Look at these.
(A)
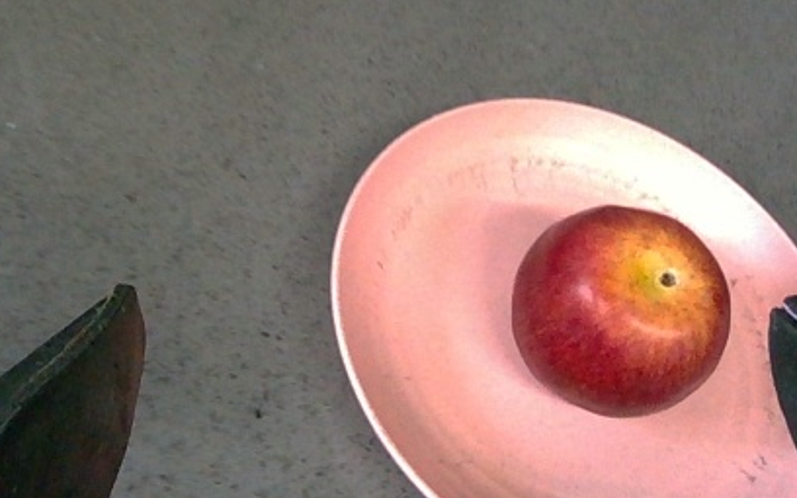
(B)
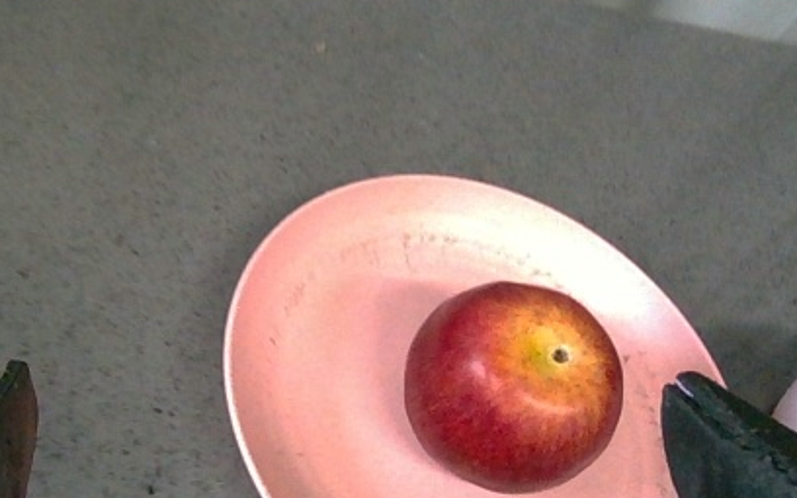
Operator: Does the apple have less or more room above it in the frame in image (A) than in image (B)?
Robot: Less
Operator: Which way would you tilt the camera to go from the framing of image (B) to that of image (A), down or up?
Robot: Down
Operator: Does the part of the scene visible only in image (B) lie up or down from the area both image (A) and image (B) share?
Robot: Up
